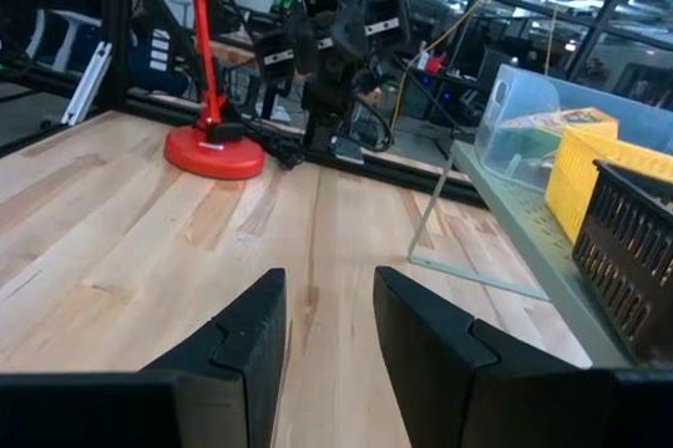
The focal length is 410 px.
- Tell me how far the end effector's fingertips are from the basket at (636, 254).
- Roughly 5.5 inches
